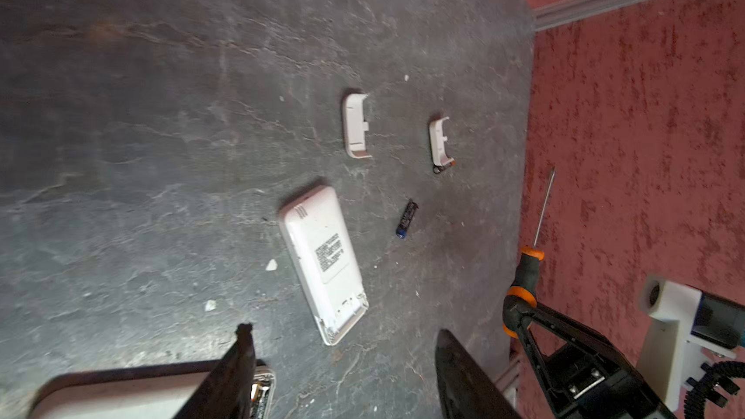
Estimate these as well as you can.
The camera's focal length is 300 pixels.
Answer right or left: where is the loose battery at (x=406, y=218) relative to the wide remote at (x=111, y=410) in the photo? right
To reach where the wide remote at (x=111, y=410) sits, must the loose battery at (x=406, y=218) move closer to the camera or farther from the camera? closer
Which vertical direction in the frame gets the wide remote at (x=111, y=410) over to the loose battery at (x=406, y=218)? up
